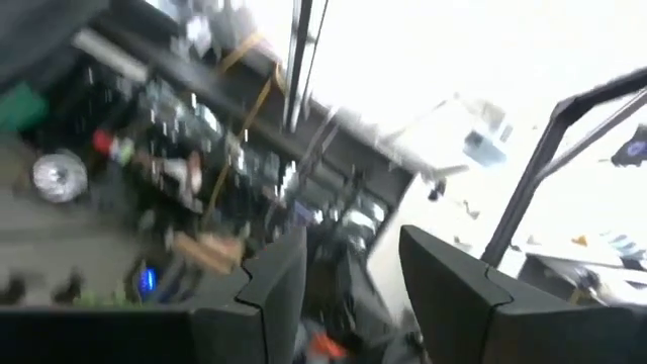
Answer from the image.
<question>Tell me which of the surface at 146,19 and the surface at 64,224 sits nearer to the lens.</question>
<answer>the surface at 64,224</answer>
<question>Please report the distance between the lens and the surface at 195,87. In cm, please. Round it. Spell it out.</question>
<answer>three hundred ninety centimetres</answer>
<question>Give me the depth of the surface at 347,138. In cm, please. Round it. Spell it out.</question>
<answer>four hundred twenty-five centimetres</answer>
<question>How far is the surface at 83,130 from where the picture was taken (cm)? Round it. Spell it out.</question>
<answer>three hundred eighty-eight centimetres</answer>
